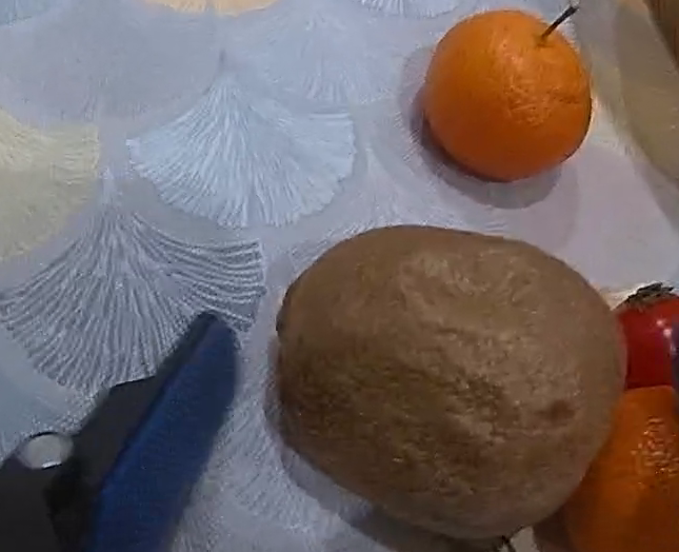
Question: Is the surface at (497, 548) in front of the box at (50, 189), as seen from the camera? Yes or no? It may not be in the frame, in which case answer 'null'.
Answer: null

